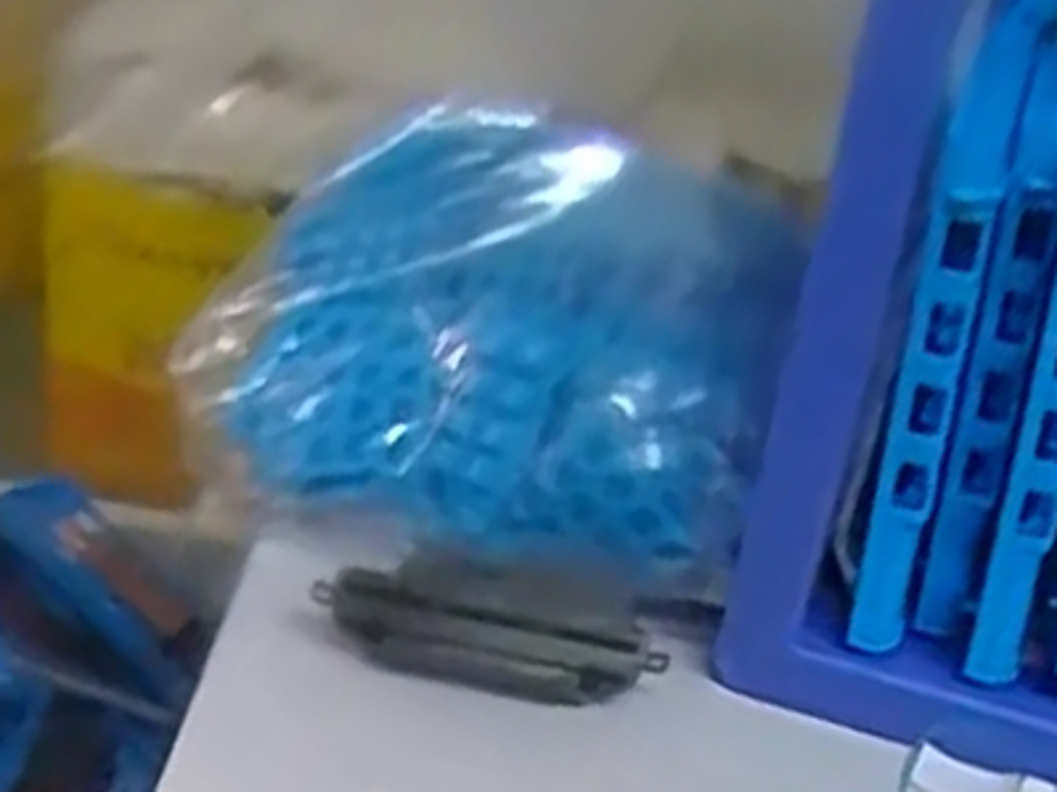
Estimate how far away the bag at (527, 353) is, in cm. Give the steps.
Opposite edges: (179, 336), (755, 474)
Real size ≈ 21.8 cm
Size in pixels = sqrt((755 - 179)^2 + (474 - 336)^2) = 592 px
Focal length ≈ 1750 px
Distance from the camera = focal length * real size / size in pixels = 1750 * 21.8 / 592 = 64.4 cm
